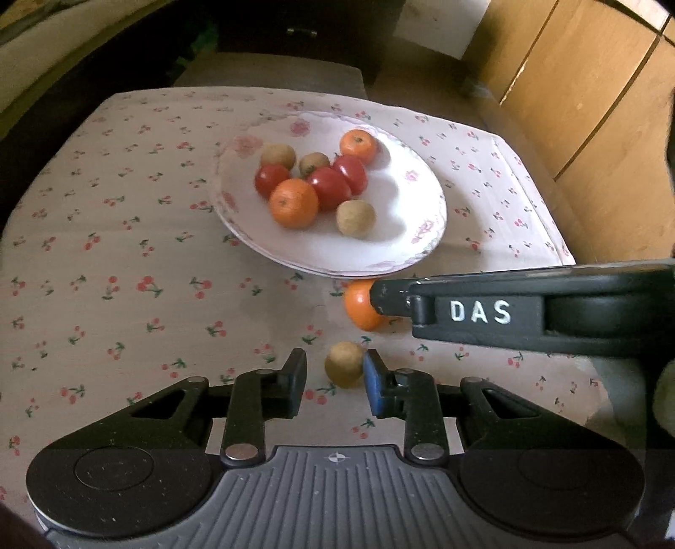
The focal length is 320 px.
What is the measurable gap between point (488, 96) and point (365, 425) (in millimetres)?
1296

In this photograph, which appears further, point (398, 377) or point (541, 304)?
point (398, 377)

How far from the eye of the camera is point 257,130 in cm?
24.8

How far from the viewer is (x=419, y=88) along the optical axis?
41.09 inches

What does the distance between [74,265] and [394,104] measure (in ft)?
3.39

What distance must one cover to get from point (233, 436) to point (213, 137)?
0.29 meters

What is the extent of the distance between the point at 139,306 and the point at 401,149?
25.4cm

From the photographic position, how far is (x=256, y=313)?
19.7 cm

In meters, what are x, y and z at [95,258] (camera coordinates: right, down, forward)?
(-0.177, -0.020, 0.182)

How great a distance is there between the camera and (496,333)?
0.267 feet

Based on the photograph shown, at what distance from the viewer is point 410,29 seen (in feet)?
3.32

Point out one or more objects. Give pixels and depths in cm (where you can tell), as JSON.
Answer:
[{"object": "white flowered plate", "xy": [422, 237], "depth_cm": 22.7}, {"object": "cherry-print tablecloth", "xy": [127, 275], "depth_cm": 18.5}, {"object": "wooden cupboard", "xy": [591, 127]}, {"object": "small brown fruit", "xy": [344, 365], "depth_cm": 14.5}]

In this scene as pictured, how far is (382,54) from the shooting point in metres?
0.82

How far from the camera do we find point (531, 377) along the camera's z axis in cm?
21.9

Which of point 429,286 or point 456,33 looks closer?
point 429,286

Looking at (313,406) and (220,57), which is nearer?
(313,406)

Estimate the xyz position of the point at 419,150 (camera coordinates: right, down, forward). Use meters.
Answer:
(0.096, -0.155, 0.333)

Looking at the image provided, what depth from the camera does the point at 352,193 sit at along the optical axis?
24.6 centimetres
